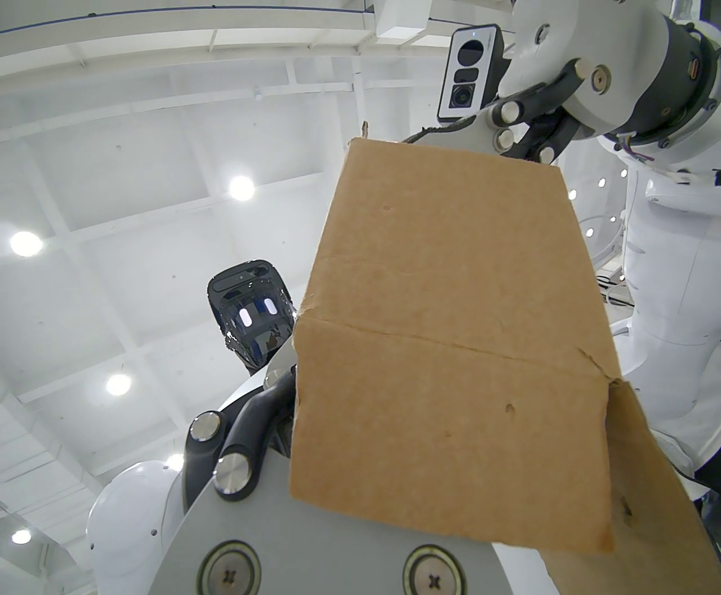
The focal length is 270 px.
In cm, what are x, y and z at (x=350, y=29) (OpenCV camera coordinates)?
(7.3, -267.3, 264.7)

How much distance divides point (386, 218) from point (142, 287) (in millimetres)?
3965

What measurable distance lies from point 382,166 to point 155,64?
357.0 centimetres

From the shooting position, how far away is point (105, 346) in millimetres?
3402

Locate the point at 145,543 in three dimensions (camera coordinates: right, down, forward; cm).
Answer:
(-19.8, 25.7, 25.2)

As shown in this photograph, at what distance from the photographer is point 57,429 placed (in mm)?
3608

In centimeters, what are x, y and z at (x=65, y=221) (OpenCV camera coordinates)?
(-296.0, -71.3, 276.5)

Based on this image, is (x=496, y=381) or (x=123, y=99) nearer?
(x=496, y=381)

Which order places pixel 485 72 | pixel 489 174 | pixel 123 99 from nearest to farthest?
pixel 489 174 → pixel 485 72 → pixel 123 99

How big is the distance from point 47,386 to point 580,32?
5334 millimetres

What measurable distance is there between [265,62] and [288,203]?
1471 millimetres

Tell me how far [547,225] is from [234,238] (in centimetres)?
357.6

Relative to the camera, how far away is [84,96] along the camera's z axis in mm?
2404

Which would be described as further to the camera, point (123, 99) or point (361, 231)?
point (123, 99)

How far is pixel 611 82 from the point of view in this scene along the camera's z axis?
10.6 centimetres

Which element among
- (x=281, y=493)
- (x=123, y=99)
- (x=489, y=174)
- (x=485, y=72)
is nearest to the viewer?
(x=281, y=493)

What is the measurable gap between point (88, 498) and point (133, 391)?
6.498ft

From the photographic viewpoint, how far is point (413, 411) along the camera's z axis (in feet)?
0.202

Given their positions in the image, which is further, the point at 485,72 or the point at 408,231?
the point at 485,72

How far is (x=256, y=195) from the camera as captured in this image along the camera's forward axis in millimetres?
3200

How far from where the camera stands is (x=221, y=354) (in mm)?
3855

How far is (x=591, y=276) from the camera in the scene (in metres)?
0.071

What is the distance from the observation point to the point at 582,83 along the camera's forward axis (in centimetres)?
10.3
